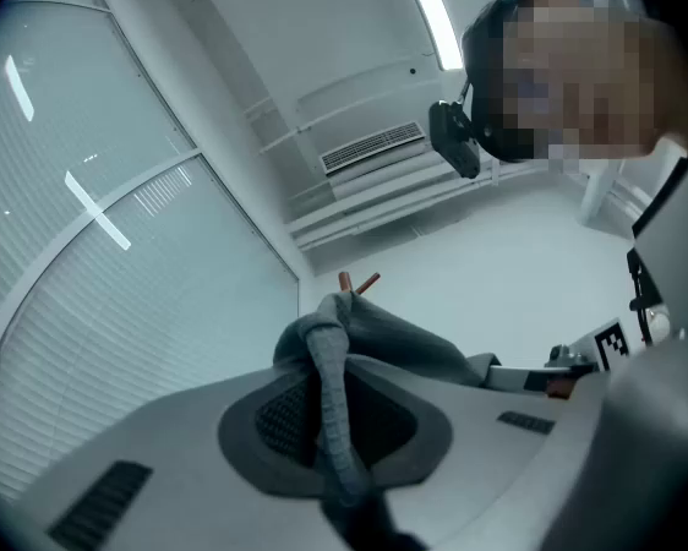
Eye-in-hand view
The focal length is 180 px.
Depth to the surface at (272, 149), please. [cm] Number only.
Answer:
148.4
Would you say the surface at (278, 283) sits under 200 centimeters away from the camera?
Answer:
yes
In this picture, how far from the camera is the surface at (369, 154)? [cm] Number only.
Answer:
123.3
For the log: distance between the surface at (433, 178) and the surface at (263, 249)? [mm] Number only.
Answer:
1466
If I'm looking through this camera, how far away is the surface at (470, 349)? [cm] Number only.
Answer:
96.0
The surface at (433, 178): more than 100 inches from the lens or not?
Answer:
no
